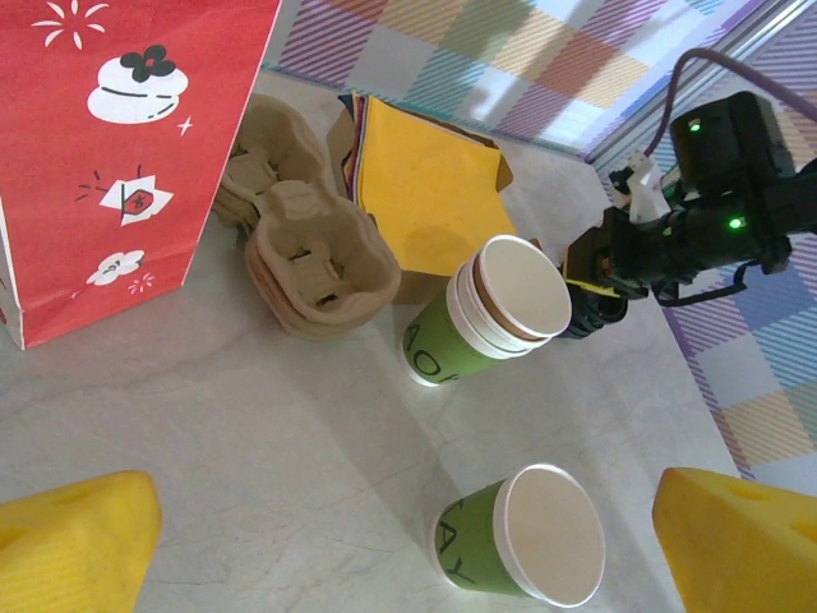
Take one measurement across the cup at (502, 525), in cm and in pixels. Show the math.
True size: about 11.8 cm
Endpoints: (441, 514), (604, 544)
Size in the image = sqrt((604 - 441)^2 + (544 - 514)^2) = 166 px
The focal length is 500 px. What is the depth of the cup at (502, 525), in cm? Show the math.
Distance = focal length * true size / size in the image = 500 * 11.8 / 166 = 35.5 cm
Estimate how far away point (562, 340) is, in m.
0.606
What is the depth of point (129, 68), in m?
0.191
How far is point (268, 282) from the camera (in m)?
0.363
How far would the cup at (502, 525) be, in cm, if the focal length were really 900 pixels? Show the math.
Distance = focal length * true size / size in the image = 900 * 11.8 / 166 = 64.0 cm
